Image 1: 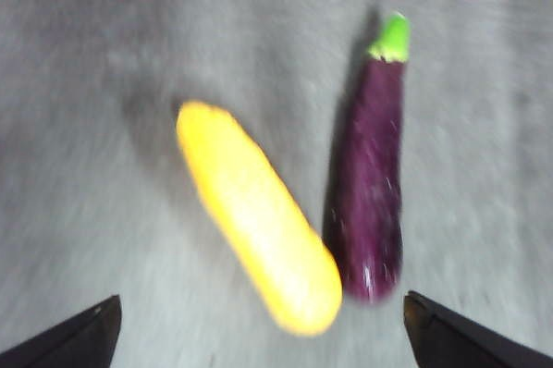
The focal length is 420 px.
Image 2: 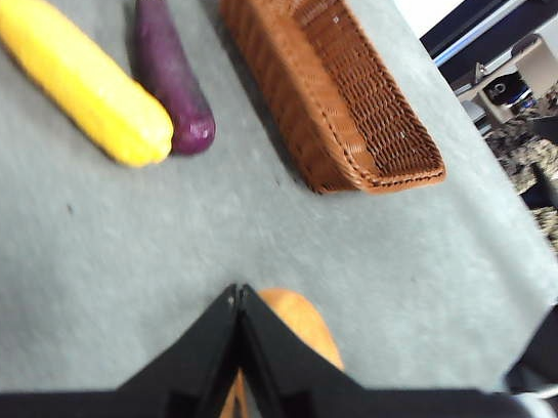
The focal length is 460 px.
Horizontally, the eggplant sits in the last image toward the left.
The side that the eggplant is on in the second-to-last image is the right.
